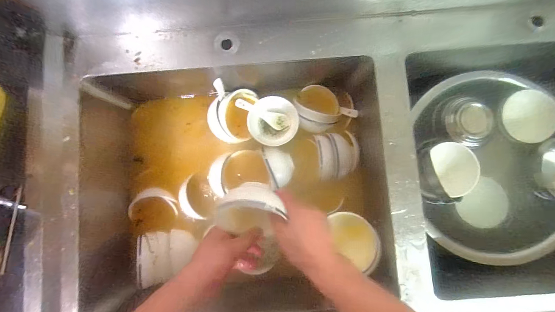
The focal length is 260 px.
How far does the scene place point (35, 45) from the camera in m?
0.435

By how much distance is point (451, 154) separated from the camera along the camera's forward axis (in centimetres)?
54.1

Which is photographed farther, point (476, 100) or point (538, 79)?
point (538, 79)

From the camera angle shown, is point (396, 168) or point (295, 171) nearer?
point (396, 168)

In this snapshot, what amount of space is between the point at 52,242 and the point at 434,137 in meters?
0.728

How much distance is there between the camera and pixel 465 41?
1.556 feet

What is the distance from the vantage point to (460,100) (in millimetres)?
558

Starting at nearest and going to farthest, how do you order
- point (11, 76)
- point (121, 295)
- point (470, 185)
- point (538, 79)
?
point (11, 76) → point (121, 295) → point (470, 185) → point (538, 79)

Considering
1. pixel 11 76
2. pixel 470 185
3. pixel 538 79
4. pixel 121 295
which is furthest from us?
pixel 538 79

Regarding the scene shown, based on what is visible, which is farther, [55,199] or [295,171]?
[295,171]

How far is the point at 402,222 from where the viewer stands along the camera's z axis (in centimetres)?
42.5

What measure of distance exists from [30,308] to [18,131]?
0.273 metres

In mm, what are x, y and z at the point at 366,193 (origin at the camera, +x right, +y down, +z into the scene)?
(187, 79, 556)

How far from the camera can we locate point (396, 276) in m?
0.421

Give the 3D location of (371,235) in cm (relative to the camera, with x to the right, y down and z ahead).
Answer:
(16.9, 14.4, 47.5)

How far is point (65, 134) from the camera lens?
0.440 meters

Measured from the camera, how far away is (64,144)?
0.435m

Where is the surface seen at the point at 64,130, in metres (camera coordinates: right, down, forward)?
(-0.355, -0.043, 0.440)

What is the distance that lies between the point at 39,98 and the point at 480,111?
2.708 ft

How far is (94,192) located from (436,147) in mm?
669

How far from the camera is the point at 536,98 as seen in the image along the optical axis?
568 millimetres

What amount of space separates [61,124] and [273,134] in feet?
1.277

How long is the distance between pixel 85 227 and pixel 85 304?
0.123 metres
